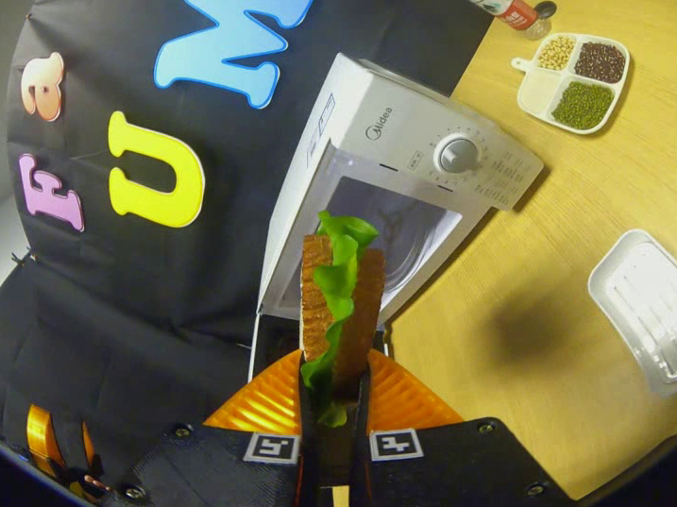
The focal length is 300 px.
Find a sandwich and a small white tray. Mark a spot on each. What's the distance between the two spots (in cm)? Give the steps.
Sandwich: pixel (341, 263), depth ≈ 10.7 cm
Small white tray: pixel (542, 87), depth ≈ 28.2 cm
Difference across the image ≈ 35.4 cm
Depth difference = 28.2 - 10.7 = 17.5 cm
Straight-line distance = √(difference across the image² + depth difference²) = √(35.4² + 17.5²) = 39.5 cm
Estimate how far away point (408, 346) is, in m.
0.477
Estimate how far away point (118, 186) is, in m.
0.638
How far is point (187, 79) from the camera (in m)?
0.516
